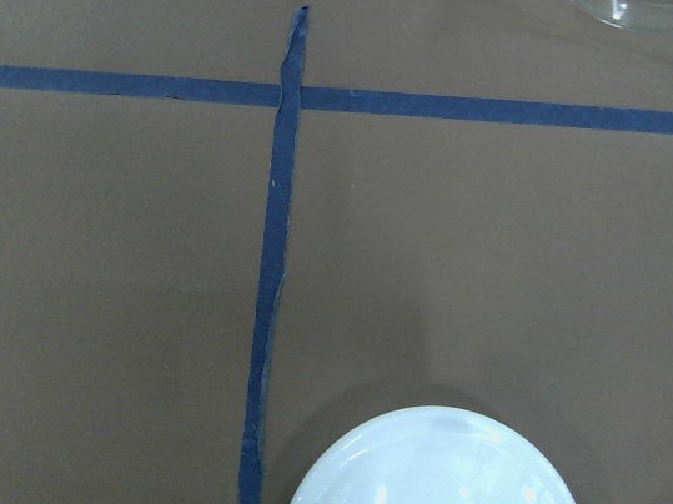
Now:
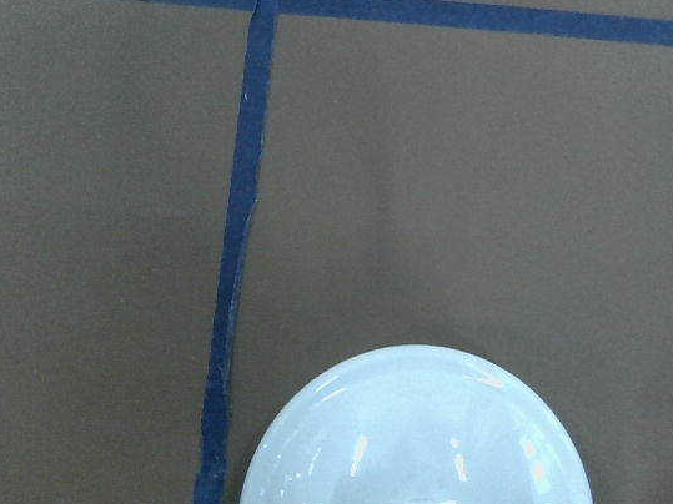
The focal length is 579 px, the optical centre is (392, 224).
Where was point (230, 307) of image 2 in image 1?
[262, 372]
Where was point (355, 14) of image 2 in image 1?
[368, 108]
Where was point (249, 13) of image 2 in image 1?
[274, 109]
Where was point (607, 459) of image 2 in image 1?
[601, 503]
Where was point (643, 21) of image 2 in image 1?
[620, 111]
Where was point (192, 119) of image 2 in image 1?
[226, 203]
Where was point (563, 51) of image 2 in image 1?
[551, 138]
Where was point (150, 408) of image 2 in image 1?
[191, 465]
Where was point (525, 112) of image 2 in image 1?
[519, 193]
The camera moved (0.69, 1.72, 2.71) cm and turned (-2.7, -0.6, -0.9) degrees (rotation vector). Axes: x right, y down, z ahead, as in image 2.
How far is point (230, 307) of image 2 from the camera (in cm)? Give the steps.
In image 1: (262, 372)
Lens distortion: small
With the camera's turn undone = (262, 372) rotated by (2.7, 0.6, 0.9) degrees = (268, 341)
Disparity in x = 268 - 230 = 38 px
Pixels from centre = 268 - 392 = -124 px
Depth = (focal length * move right - pixels from centre * move ahead) / disparity = (579 * 0.69 - (-124) * 2.71) / 38 = (399.51 - (-336.04)) / 38 = 735.55 / 38 = 19.4 cm
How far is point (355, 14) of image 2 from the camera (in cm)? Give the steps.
In image 1: (368, 108)
Lens distortion: small
With the camera's turn undone = (368, 108) rotated by (2.7, 0.6, 0.9) degrees = (376, 79)
Disparity in y = 79 - 14 = 65 px
Pixels from centre = 79 - 224 = -145 px
Depth = (focal length * move down - pixels from centre * move ahead) / disparity = (579 * 1.72 - (-145) * 2.71) / 65 = (995.88 - (-392.95)) / 65 = 1388.83 / 65 = 21.4 cm
